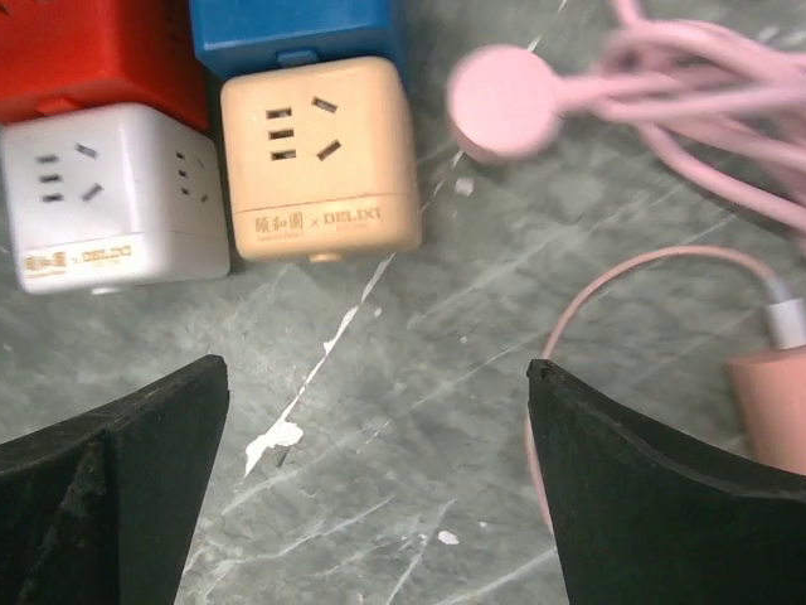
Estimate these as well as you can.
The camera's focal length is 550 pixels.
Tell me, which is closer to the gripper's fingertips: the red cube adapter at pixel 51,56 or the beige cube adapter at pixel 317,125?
the beige cube adapter
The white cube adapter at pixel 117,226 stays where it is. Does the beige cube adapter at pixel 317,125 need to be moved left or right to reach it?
left
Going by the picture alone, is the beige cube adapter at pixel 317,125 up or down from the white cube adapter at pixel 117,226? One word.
up
